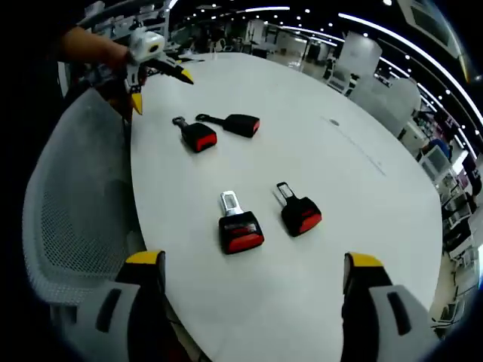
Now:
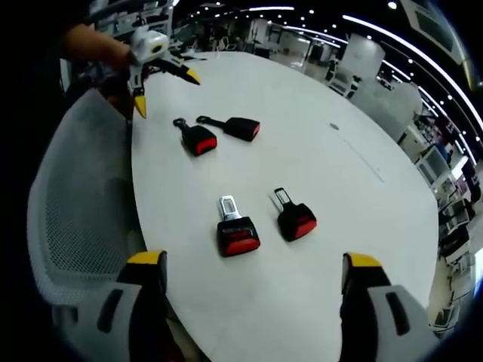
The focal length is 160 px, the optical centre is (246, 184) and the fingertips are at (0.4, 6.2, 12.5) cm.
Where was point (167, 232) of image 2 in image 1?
[167, 231]
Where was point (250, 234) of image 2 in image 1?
[254, 230]
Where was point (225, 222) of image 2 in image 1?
[226, 217]
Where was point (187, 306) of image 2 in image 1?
[189, 308]
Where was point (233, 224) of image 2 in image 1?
[235, 219]
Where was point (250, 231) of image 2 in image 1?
[254, 226]
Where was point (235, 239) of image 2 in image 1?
[238, 235]
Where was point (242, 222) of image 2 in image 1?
[245, 217]
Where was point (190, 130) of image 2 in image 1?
[189, 128]
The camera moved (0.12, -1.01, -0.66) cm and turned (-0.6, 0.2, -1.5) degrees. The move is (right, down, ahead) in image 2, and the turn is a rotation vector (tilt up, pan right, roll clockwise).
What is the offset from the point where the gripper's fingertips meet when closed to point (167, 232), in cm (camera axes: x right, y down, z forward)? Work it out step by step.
In image 1: (167, 231)
Lens distortion: too large to triangulate
Depth ≈ 20.0 cm
Right of the camera ≈ -11.2 cm
Down from the camera ≈ 6.8 cm
Offset = (right, down, depth) - fingertips = (-11.2, 6.8, 20.0) - (0.4, 6.2, 12.5) = (-11.6, 0.6, 7.5) cm
Between the fingers? no
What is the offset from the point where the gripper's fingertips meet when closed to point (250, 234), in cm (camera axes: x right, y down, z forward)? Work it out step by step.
In image 1: (254, 230)
Lens distortion: small
Without the rotation = (254, 230) rotated by (0.6, -0.2, 1.5) degrees = (252, 228)
Shift in y = 228 - 234 = -6 px, too small to triangulate
Depth ≈ 19.6 cm
Right of the camera ≈ 0.6 cm
Down from the camera ≈ 6.4 cm
Offset = (right, down, depth) - fingertips = (0.6, 6.4, 19.6) - (0.4, 6.2, 12.5) = (0.2, 0.2, 7.1) cm
Between the fingers? no
